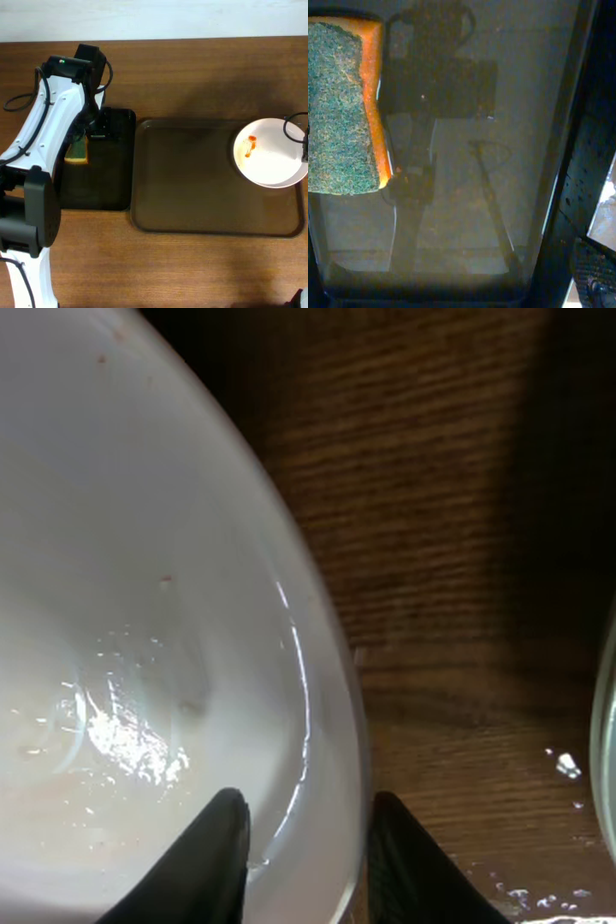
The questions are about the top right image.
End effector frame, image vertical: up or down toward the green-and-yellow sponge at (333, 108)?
up
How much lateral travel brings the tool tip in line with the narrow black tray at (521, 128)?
right 5.4 cm
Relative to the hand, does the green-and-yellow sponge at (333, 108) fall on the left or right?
left
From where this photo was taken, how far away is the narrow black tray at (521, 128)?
17.5 cm
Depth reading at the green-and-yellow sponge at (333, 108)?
13.0 cm
